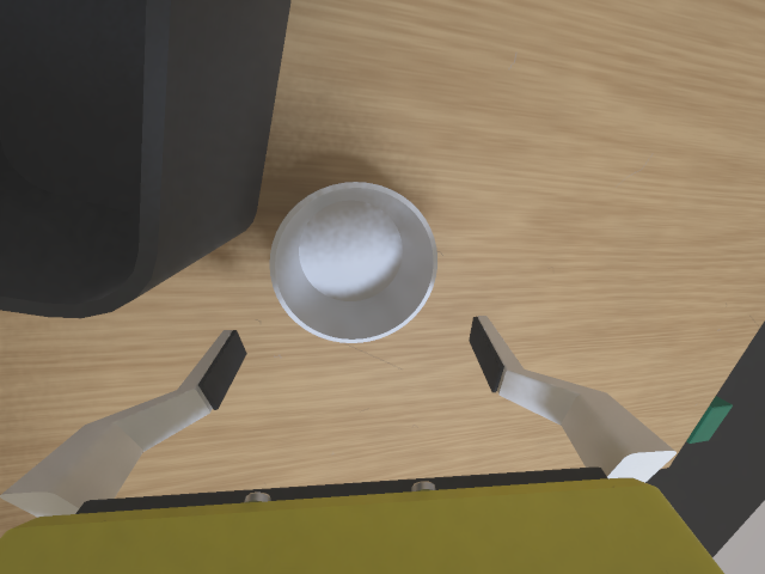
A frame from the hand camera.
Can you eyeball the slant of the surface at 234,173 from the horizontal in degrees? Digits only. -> 90
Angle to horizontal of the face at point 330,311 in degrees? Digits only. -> 74
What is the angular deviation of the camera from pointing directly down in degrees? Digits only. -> 24
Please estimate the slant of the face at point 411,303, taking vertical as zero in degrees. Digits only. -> 8
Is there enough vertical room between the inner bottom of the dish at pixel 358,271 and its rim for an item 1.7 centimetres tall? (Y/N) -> Y
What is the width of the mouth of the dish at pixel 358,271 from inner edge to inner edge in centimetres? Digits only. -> 7.6
